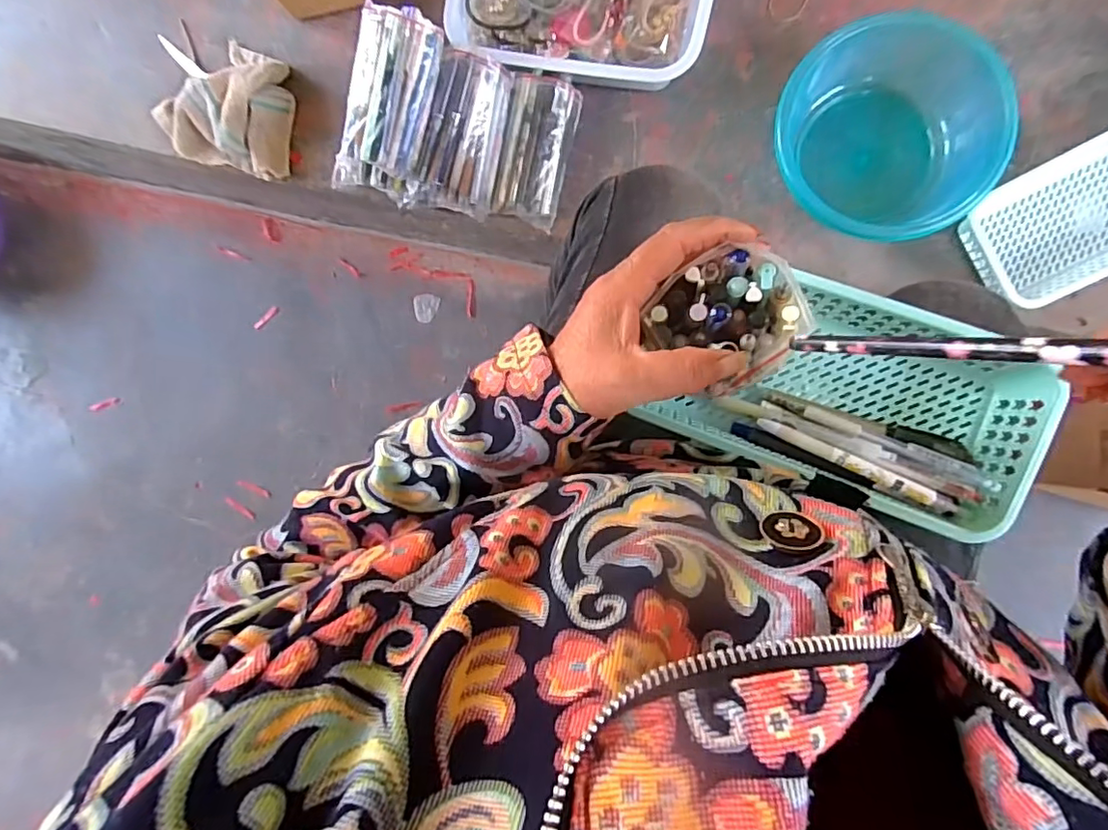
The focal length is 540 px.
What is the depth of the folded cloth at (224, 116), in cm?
68.0
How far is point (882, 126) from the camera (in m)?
0.541
